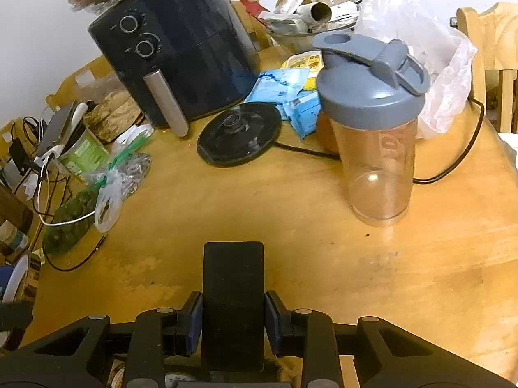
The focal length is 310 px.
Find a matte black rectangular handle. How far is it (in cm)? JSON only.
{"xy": [234, 304], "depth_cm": 13.4}
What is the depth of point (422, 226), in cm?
30.0
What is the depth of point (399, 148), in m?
0.224
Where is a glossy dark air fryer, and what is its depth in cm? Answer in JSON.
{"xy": [175, 45], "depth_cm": 45.6}
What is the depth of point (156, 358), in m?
0.067
